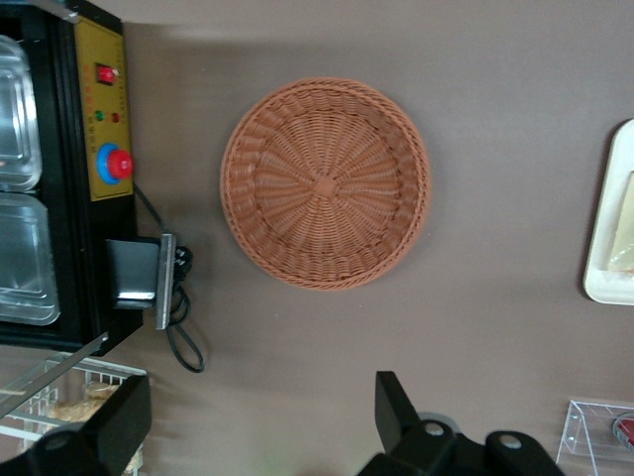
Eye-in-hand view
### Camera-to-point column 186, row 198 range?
61.8 centimetres.

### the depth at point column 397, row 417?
11.4 centimetres.

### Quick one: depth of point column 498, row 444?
9.8 centimetres.

